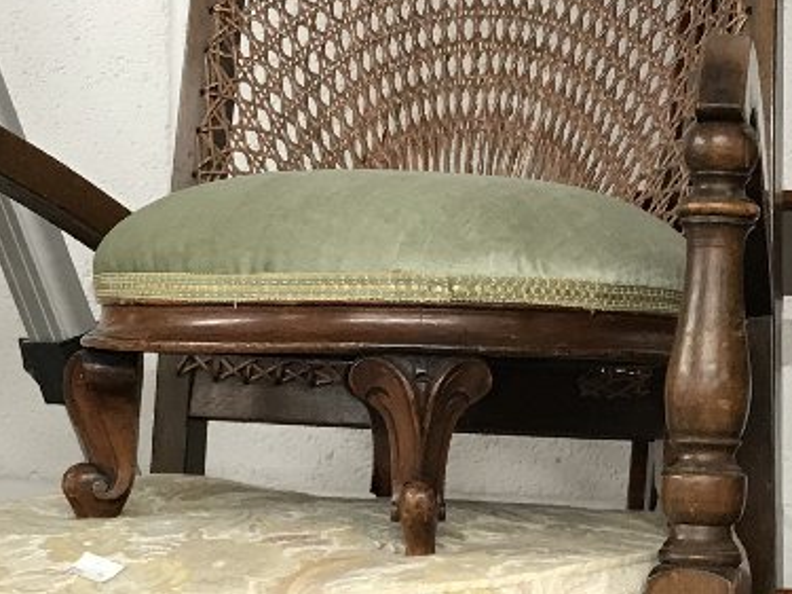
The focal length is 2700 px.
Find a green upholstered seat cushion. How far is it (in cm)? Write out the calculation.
Location: (391, 244)
Edge pixels: (104, 237), (685, 250)
Span in pixels = sqrt((685 - 104)^2 + (250 - 237)^2) = 581 px
True span: about 28.4 cm
Depth = focal length * true span / span in pixels = 2700 * 28.4 / 581 = 132.0 cm
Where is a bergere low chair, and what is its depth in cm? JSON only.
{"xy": [381, 288], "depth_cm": 129.7}
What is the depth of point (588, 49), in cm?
177.2
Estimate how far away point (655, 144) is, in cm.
173.1
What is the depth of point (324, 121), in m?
1.795
